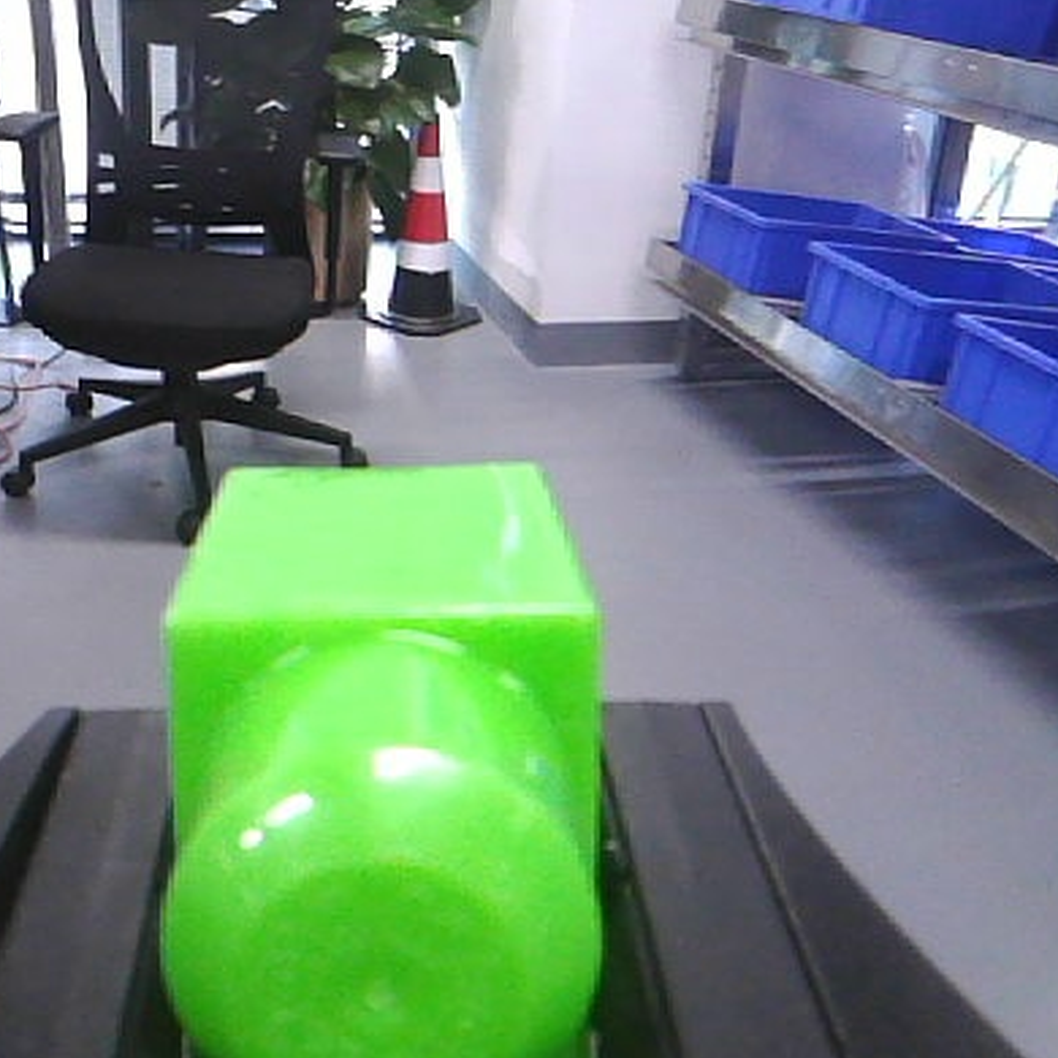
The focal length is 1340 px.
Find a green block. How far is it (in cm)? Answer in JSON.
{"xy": [383, 636], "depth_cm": 8.9}
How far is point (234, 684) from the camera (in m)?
0.089
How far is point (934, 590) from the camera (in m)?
2.432
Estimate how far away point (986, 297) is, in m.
2.445
